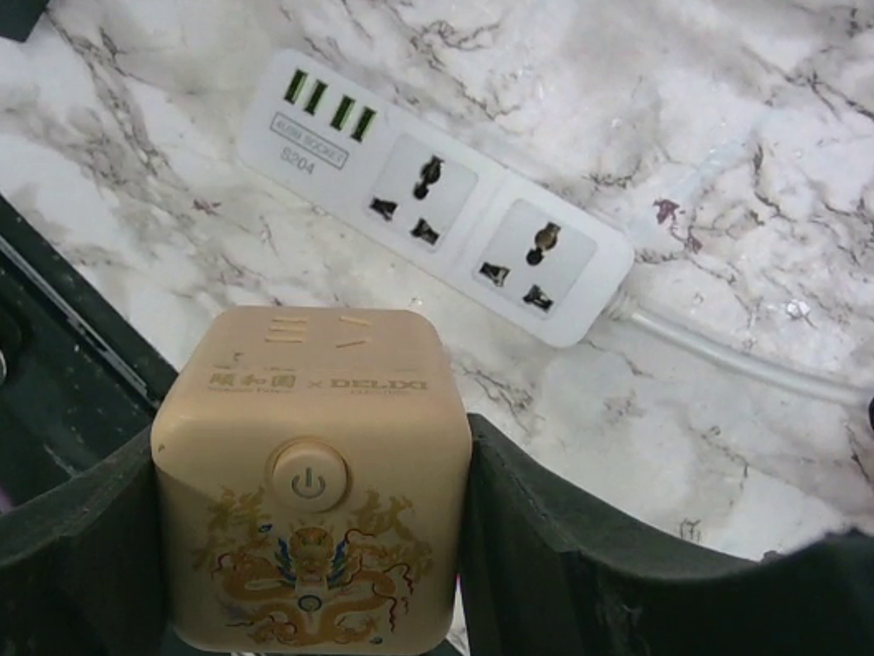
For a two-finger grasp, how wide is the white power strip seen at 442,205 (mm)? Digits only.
47
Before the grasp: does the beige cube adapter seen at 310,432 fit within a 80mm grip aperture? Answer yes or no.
Yes
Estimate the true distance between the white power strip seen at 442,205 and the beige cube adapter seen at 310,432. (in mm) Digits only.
158
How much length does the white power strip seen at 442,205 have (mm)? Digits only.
156
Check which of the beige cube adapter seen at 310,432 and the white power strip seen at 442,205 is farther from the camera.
white power strip
